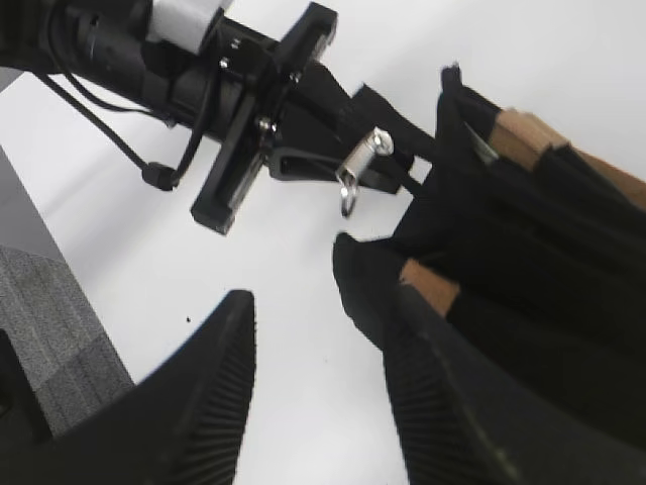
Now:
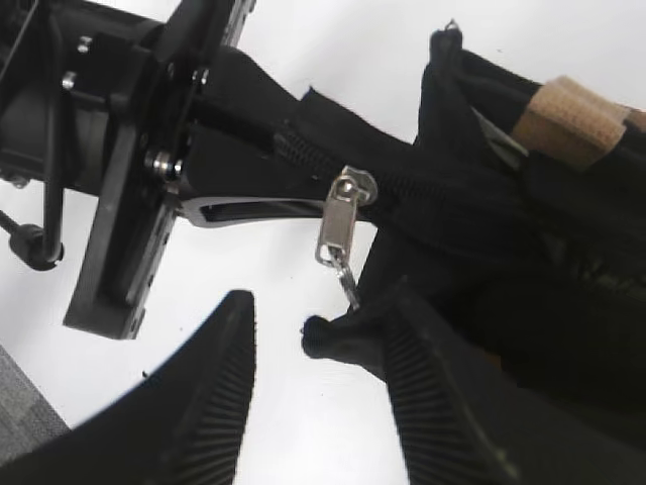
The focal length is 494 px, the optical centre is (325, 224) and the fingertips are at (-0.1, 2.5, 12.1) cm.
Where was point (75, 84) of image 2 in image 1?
[227, 65]
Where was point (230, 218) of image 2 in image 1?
[295, 175]
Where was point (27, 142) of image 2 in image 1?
[188, 97]
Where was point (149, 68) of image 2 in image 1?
[270, 64]
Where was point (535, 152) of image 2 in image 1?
[502, 155]
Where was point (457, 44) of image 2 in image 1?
[458, 78]
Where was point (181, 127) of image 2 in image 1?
[278, 105]
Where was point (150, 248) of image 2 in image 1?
[245, 178]
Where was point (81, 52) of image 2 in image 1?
[233, 47]
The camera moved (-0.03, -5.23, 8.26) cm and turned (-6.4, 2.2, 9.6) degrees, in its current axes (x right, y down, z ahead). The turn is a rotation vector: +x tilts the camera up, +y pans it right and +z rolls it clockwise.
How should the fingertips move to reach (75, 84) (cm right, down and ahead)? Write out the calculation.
In image 1: (227, 65)
Lens distortion: small
With the camera's turn undone = (227, 65) rotated by (6.4, -2.2, -9.6) degrees = (171, 22)
Shift in x = 171 - 75 = 96 px
Pixels from centre = 171 - 325 = -154 px
Depth = (focal length * move right - pixels from centre * move ahead) / shift = (494 * (-0.03) - (-154) * 8.26) / 96 = (-14.82 - (-1272.04)) / 96 = 1257.22 / 96 = 13.1 cm
Right of the camera = (x - centre x) * depth / focal length = (75 - 325) * 13.1 / 494 = -6.6 cm
Down from the camera = (y - centre y) * depth / focal length = (84 - 224) * 13.1 / 494 = -3.7 cm
Offset = (right, down, depth) - fingertips = (-6.6, -3.7, 13.1) - (-0.1, 2.5, 12.1) = (-6.5, -6.2, 1.0) cm
Would closing now pinch that exact spot? no
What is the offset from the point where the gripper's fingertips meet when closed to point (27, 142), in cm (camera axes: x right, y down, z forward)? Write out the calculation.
In image 1: (188, 97)
Lens distortion: small
With the camera's turn undone = (188, 97) rotated by (6.4, -2.2, -9.6) degrees = (137, 62)
Shift in x = 137 - 27 = 110 px
Pixels from centre = 137 - 325 = -188 px
Depth = (focal length * move right - pixels from centre * move ahead) / shift = (494 * (-0.03) - (-188) * 8.26) / 110 = (-14.82 - (-1552.88)) / 110 = 1538.06 / 110 = 14.0 cm
Right of the camera = (x - centre x) * depth / focal length = (27 - 325) * 14.0 / 494 = -8.4 cm
Down from the camera = (y - centre y) * depth / focal length = (142 - 224) * 14.0 / 494 = -2.3 cm
Offset = (right, down, depth) - fingertips = (-8.4, -2.3, 14.0) - (-0.1, 2.5, 12.1) = (-8.3, -4.8, 1.9) cm
Would closing now pinch that exact spot? no
